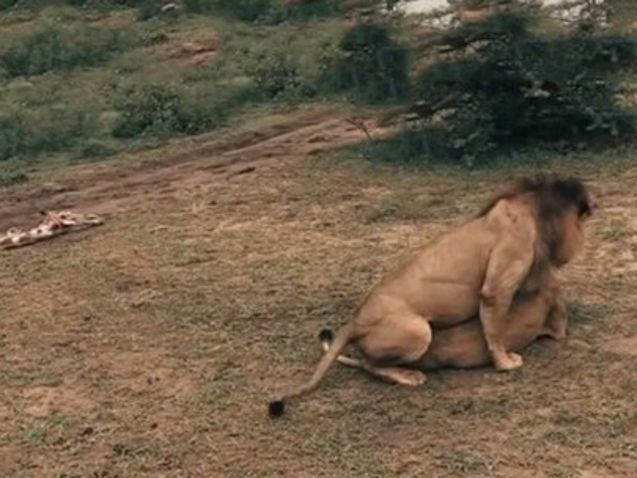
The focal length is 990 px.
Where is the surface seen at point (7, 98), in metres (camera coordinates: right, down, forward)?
(-6.34, -2.87, 19.76)

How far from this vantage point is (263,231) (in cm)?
803

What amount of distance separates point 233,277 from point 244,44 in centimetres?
1666

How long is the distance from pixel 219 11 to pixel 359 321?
81.0 feet

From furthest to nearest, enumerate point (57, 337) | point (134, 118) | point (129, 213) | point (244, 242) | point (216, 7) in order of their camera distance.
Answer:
point (216, 7) → point (134, 118) → point (129, 213) → point (244, 242) → point (57, 337)

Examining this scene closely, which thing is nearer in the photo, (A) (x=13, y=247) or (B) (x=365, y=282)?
(B) (x=365, y=282)

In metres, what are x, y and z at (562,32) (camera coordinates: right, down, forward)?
(2.55, -2.17, 10.45)

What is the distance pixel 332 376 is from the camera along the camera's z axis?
16.7 feet

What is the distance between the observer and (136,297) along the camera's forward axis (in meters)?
6.66

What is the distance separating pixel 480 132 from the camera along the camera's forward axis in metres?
10.3

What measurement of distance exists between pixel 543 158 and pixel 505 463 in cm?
647

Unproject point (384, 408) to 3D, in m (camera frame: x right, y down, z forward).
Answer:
(0.31, 0.81, 4.73)

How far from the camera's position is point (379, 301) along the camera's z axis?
194 inches

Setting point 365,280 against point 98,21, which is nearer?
point 365,280

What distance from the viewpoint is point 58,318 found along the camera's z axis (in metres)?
6.37

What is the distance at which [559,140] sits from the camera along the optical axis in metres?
10.6

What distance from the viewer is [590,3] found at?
34.3ft

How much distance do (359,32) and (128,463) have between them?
10.5 metres

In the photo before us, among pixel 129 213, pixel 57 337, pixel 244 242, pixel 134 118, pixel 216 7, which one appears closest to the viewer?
pixel 57 337

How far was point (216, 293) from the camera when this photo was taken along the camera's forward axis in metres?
6.58

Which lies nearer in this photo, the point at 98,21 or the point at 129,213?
the point at 129,213

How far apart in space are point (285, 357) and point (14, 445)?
4.96 ft

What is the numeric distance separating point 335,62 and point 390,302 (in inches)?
425
